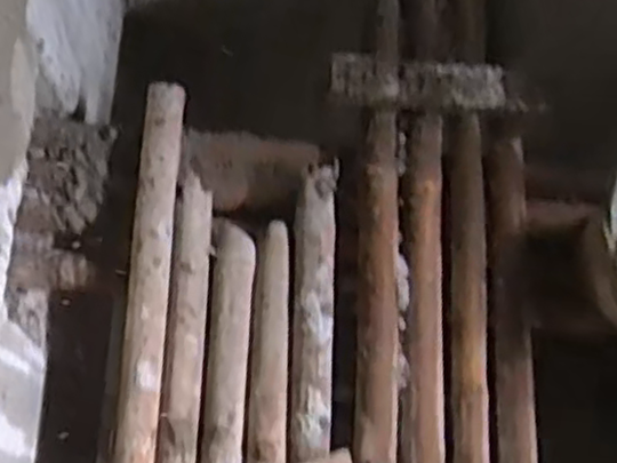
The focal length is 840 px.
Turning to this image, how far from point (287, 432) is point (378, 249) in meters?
0.269

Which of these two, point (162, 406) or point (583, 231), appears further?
point (583, 231)

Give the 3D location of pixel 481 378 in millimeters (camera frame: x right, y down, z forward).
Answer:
(221, 189, 1087)

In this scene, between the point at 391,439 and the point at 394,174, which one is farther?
the point at 394,174

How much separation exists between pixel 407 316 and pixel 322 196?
0.632ft

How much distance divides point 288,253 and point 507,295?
0.296 metres

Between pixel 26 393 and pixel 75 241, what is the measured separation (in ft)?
0.710

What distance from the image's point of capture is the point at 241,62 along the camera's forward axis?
5.301 feet

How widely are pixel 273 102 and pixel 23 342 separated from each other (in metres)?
0.719

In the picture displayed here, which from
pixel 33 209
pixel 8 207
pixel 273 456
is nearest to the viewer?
pixel 8 207

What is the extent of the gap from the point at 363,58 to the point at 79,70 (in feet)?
1.414

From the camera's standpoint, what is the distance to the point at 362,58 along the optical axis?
1.134m

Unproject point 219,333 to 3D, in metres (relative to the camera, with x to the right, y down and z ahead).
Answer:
(-0.117, 0.134, 1.099)

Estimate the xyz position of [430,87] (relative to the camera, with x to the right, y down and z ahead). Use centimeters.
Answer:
(16.6, -19.7, 116.2)

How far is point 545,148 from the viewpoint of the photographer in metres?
1.524

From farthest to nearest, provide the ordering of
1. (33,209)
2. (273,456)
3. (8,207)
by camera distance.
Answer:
(33,209)
(273,456)
(8,207)

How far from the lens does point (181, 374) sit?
3.535ft

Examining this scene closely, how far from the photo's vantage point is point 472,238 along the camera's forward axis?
1149 mm

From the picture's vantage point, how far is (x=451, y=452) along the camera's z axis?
1.069 m

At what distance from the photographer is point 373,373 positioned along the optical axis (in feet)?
3.551

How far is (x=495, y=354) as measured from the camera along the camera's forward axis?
43.65 inches

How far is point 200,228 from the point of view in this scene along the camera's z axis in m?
1.129

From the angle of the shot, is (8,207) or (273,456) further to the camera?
(273,456)
